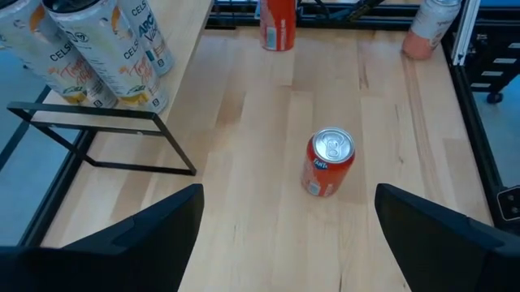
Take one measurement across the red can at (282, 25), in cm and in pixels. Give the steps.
Real size ≈ 7.5 cm
Endpoints: (260, 25), (295, 25)
Size in pixels = 295 - 260 = 35 px
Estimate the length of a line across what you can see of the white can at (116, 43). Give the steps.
Real size ≈ 5.4 cm
Endpoints: (91, 64), (133, 30)
Size in pixels = √((133 - 91)² + (64 - 30)²) = 54 px
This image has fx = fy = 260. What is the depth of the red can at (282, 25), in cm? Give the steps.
Depth = focal length · real size / size in pixels = 260 · 7.5 / 35 = 55.7 cm
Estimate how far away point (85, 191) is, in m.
0.465
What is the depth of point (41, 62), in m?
0.270
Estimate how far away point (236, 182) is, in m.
0.457
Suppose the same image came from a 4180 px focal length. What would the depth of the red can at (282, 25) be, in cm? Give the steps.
Depth = focal length · real size / size in pixels = 4180 · 7.5 / 35 = 895.7 cm
